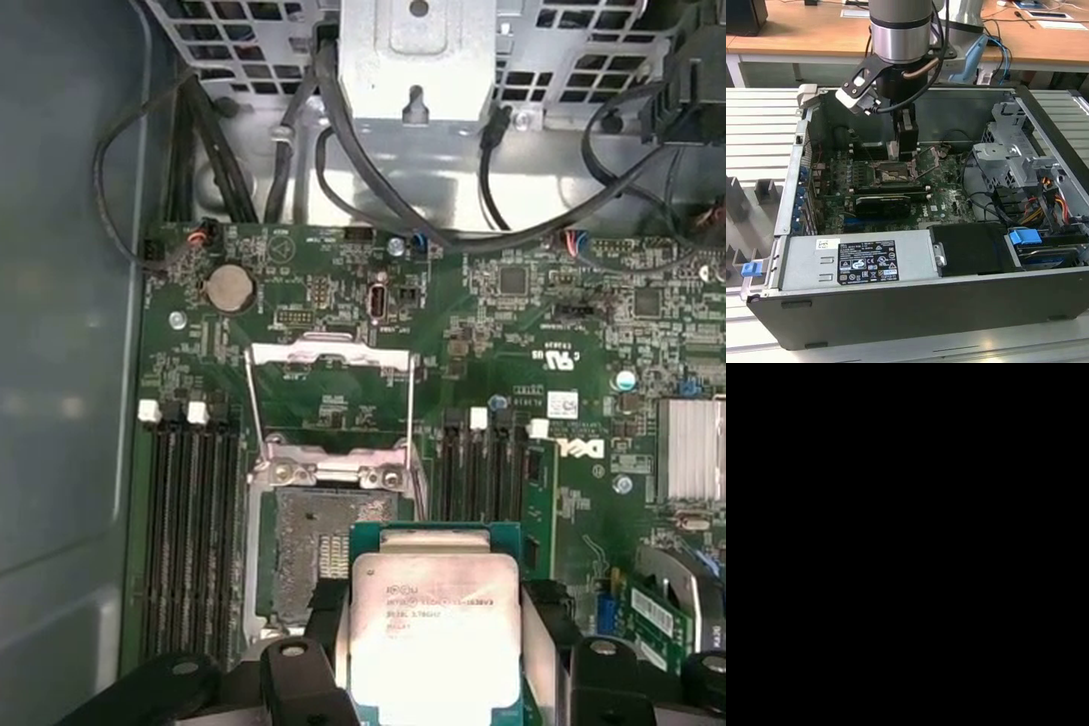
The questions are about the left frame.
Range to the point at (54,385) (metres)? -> about 0.214 metres
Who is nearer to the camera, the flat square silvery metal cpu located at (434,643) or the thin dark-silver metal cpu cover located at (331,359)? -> the flat square silvery metal cpu
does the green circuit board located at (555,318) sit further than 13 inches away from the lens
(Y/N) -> N
